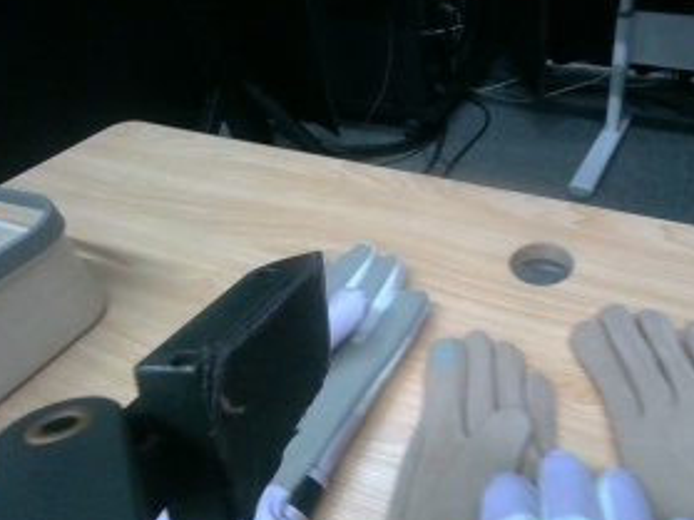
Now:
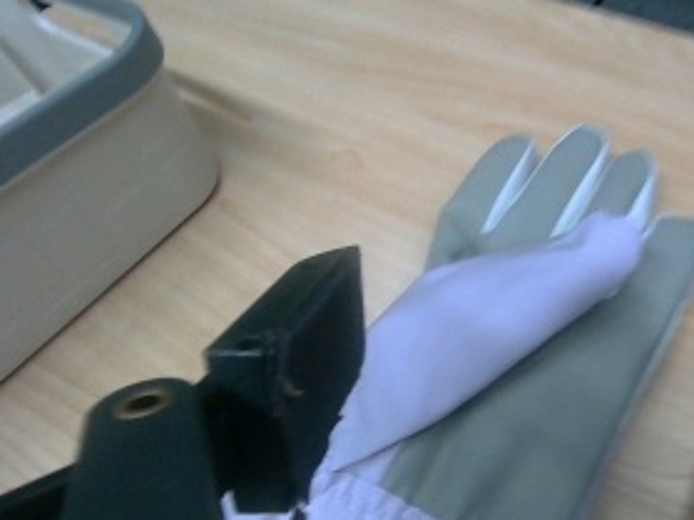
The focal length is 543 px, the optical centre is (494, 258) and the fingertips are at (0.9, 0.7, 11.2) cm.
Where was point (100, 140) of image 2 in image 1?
[16, 284]
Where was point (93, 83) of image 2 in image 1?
[10, 250]
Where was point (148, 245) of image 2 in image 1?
[46, 356]
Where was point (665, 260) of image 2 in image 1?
[396, 315]
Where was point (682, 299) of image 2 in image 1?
[406, 337]
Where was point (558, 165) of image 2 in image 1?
[339, 268]
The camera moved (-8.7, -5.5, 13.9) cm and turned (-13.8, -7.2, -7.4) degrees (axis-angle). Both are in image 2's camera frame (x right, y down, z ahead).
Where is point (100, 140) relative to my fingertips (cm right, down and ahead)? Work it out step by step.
Same point in image 1: (16, 284)
Lens distortion: small
With the camera's turn undone = (16, 284) rotated by (13.8, 7.2, 7.4) degrees = (123, 102)
Disparity in y = 102 - 140 = -38 px
Pixels from centre = 102 - 258 = -156 px
Depth = (focal length × move down - pixels from centre × move ahead) / disparity = (543 × (-5.5) - (-156) × 13.9) / (-38) = (-2986.5 - (-2168.4)) / (-38) = -818.1 / (-38) = 21.5 cm
Right of the camera = (x - centre x) × depth / focal length = (100 - 494) × 21.5 / 543 = -15.6 cm
Down from the camera = (y - centre y) × depth / focal length = (140 - 258) × 21.5 / 543 = -4.7 cm
Offset = (right, down, depth) - fingertips = (-15.6, -4.7, 21.5) - (0.9, 0.7, 11.2) = (-16.5, -5.4, 10.3) cm
Would the fingertips close on that exact spot? no
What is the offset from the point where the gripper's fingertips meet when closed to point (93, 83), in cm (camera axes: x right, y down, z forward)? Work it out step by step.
Same point in image 1: (10, 250)
Lens distortion: small, but there's too little parallax to triangulate reliably
Estimated depth ≈ 20.0 cm
Right of the camera = (x - centre x) × depth / focal length = (93 - 494) × 20.0 / 543 = -14.8 cm
Down from the camera = (y - centre y) × depth / focal length = (83 - 258) × 20.0 / 543 = -6.4 cm
Offset = (right, down, depth) - fingertips = (-14.8, -6.4, 20.0) - (0.9, 0.7, 11.2) = (-15.7, -7.1, 8.8) cm
Would the fingertips close on that exact spot? no
